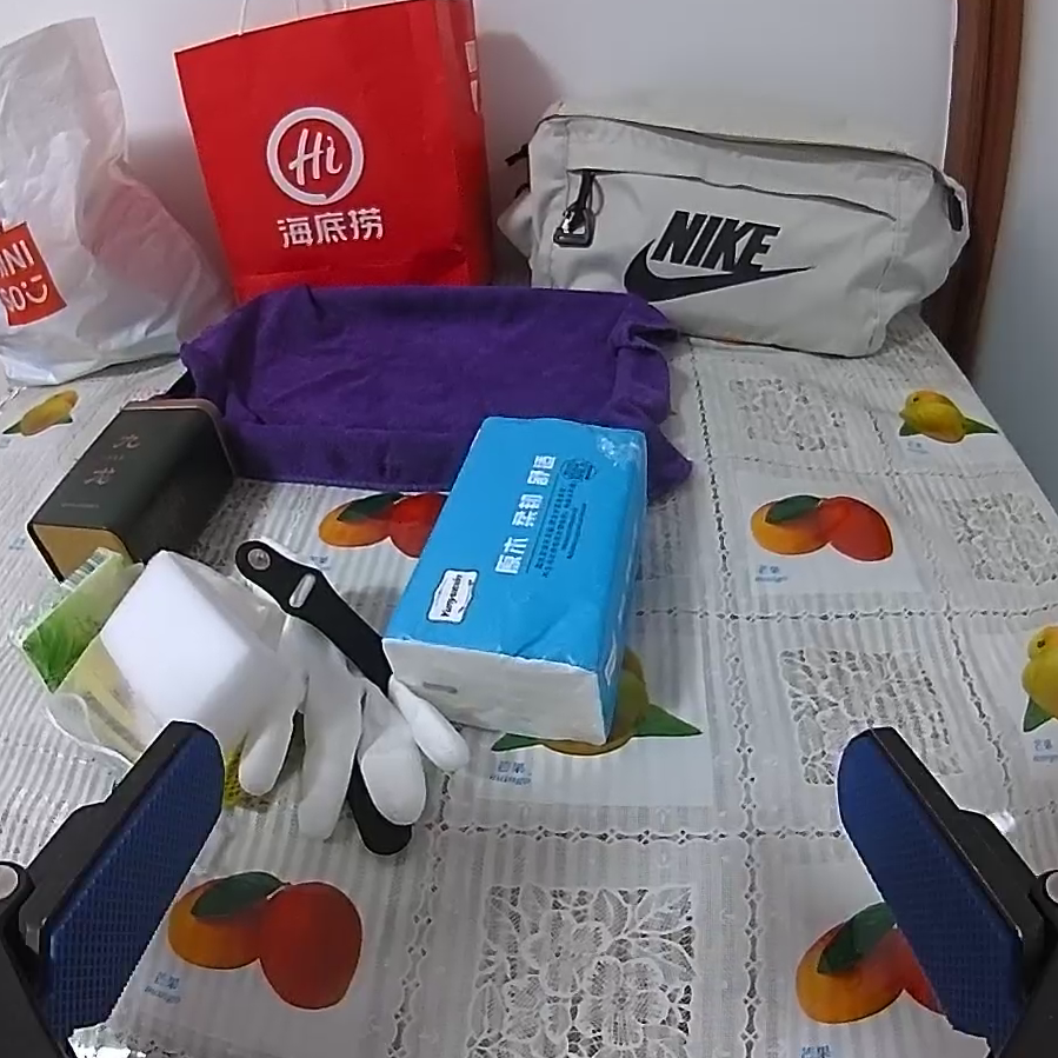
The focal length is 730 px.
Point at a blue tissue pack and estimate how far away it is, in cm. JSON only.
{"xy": [506, 626], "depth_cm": 27.8}
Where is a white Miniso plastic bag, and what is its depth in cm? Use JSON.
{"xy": [81, 271], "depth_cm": 49.6}
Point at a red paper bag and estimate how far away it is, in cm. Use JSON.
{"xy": [337, 132], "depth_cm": 50.0}
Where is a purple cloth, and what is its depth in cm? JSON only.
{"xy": [330, 387], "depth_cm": 52.5}
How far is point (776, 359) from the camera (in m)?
0.529
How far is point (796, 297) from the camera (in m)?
0.510
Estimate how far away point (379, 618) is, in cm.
36.4
